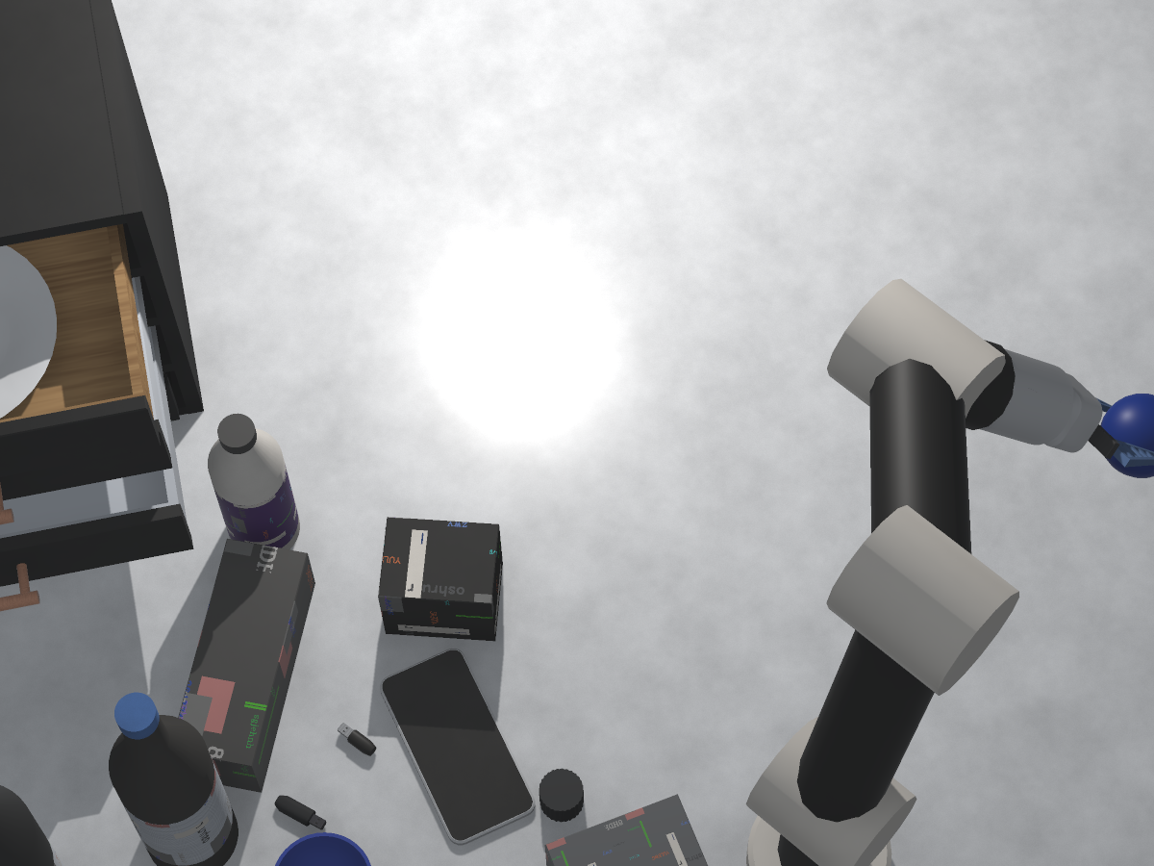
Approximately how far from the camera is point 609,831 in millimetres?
2210

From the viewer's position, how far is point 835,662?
234.6cm

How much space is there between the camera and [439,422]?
96.23 inches

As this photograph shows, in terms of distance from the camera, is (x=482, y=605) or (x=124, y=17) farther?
(x=124, y=17)

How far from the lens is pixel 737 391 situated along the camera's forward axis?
245.4cm

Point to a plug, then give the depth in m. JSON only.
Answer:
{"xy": [357, 739], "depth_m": 2.308}

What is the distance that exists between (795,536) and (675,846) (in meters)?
0.32

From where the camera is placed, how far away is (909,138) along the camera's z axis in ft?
8.40

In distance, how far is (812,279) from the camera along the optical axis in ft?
8.20

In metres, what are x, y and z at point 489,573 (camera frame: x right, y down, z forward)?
(-0.071, 0.115, 2.291)

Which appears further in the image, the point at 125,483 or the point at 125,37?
the point at 125,37

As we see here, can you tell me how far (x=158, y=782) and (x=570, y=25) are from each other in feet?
2.91

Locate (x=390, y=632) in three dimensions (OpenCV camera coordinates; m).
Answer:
(-0.157, 0.168, 2.357)

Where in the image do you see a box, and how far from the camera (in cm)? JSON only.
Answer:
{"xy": [440, 578], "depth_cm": 228.9}

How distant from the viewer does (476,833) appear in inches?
89.69

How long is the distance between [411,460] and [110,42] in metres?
0.46

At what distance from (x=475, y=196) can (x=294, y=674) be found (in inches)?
18.96

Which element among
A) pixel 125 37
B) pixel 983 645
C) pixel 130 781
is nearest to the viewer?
pixel 983 645

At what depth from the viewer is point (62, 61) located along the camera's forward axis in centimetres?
218.9
